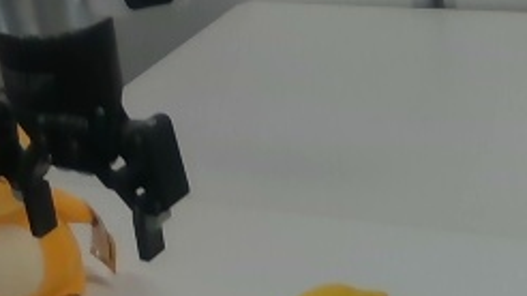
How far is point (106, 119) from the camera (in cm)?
84.3
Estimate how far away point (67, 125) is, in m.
0.86
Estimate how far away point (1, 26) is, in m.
0.80
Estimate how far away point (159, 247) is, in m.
0.89
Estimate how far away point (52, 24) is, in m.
0.79
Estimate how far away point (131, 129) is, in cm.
84.5
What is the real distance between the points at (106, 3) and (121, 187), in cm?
12.5
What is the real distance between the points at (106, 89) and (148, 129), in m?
0.04
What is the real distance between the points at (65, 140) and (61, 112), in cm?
4.2
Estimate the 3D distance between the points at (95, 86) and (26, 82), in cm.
4.2
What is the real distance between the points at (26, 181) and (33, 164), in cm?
2.3
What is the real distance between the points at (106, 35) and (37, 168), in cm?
11.7
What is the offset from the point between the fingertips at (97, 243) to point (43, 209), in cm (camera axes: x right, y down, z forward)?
-4.0, -2.5, 0.7
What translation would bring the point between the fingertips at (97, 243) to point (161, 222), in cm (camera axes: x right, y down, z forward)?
5.2, -1.3, -3.3
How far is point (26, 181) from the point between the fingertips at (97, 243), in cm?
6.4
